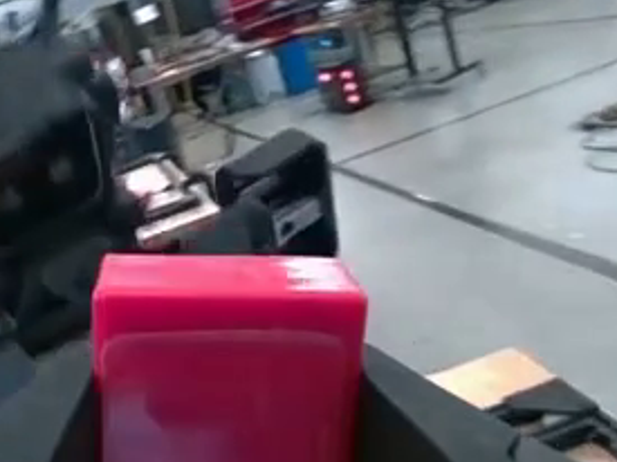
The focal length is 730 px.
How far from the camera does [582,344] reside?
247.4 cm

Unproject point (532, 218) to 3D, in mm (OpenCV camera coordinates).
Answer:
(970, -52, 3517)

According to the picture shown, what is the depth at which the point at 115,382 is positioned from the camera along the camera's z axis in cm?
8.8

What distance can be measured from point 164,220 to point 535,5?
16.468 ft

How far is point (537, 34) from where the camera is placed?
5996mm

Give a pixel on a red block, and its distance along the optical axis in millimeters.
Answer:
(229, 393), 91 millimeters

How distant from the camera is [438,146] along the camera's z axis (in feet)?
16.578

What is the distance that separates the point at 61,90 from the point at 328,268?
0.446ft

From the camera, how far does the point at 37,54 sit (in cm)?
20.9

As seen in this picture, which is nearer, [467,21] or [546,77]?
[546,77]

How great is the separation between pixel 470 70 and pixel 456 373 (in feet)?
17.784

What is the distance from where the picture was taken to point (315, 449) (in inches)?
3.73

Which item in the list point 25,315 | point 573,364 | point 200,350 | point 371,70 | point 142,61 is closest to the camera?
point 200,350

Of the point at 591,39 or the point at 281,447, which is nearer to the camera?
the point at 281,447

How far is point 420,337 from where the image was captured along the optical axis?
2.748m

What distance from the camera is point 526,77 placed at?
5632 mm

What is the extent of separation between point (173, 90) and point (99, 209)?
18.167 ft

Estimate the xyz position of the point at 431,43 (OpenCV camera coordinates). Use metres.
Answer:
(0.913, -1.448, 5.992)
